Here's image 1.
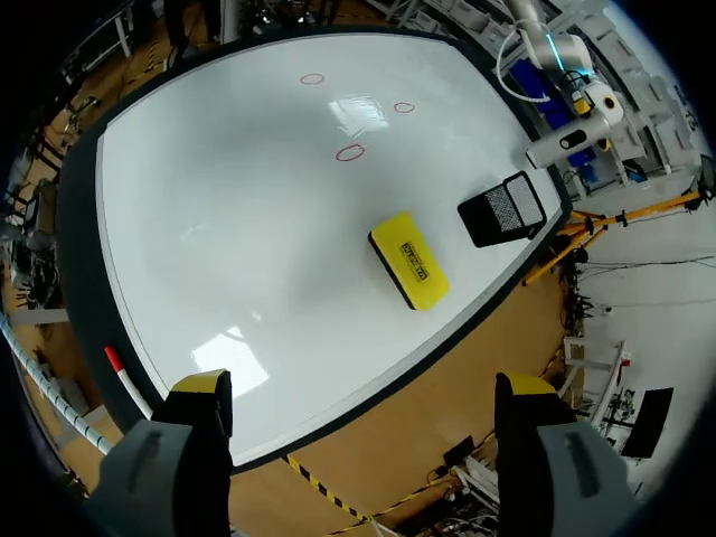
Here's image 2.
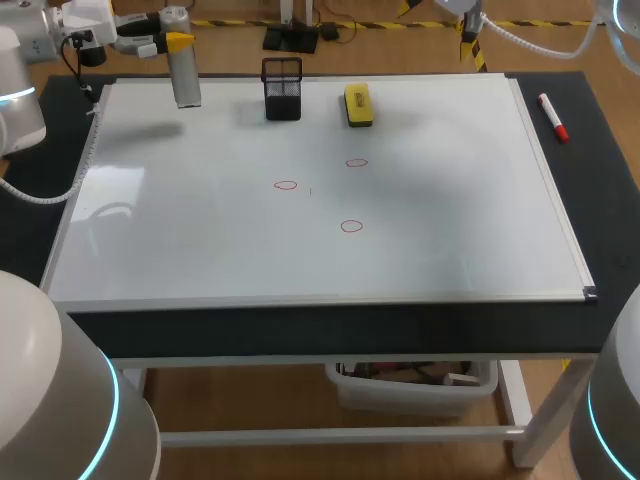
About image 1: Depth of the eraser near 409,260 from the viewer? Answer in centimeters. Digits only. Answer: 25.7
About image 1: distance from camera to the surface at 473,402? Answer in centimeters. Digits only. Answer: 124.9
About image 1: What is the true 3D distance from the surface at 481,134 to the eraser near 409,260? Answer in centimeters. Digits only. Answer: 33.4
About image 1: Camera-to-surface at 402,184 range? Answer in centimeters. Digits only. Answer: 29.3
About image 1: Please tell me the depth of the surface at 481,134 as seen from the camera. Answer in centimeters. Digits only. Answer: 36.4
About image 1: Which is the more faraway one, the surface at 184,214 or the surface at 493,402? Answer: surface at 493,402
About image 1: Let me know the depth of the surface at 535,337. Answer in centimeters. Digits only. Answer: 148.3
